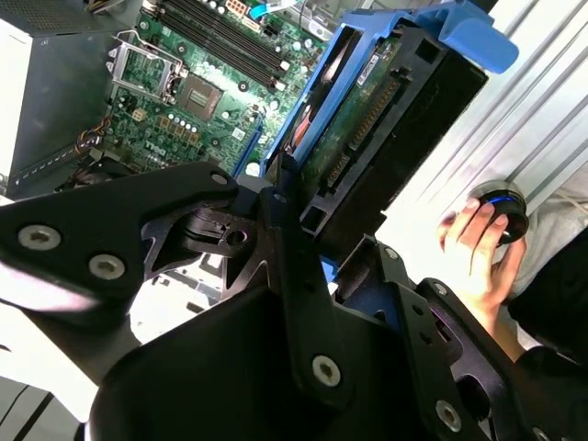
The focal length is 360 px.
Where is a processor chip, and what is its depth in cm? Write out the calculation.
Location: (198, 100)
Opposite edges: (182, 89), (215, 106)
Apparent span = sqrt((215 - 182)^2 + (106 - 89)^2) = 37 px
Actual span ≈ 4.0 cm
Depth = focal length * actual span / apparent span = 360 * 4.0 / 37 = 38.9 cm
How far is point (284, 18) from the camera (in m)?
0.366
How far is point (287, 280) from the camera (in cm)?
8.2
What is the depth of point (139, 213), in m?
0.082
